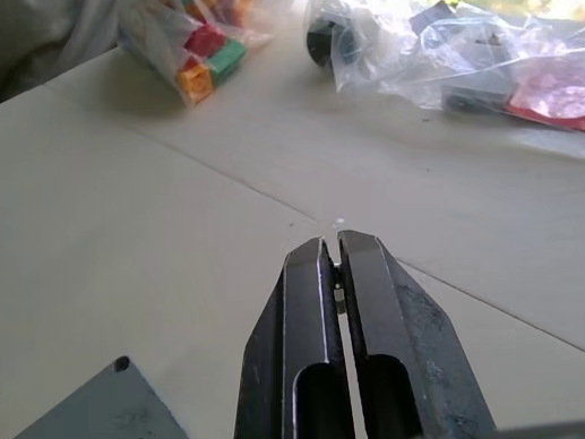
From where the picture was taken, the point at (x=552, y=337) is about 9.4 inches away.
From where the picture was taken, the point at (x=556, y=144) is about 13.9 inches away.
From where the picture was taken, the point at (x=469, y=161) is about 13.8 inches away.
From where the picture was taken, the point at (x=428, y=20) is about 16.8 inches away.
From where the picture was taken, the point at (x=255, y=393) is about 2.4 inches away.
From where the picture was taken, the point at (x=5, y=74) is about 31.1 inches away.
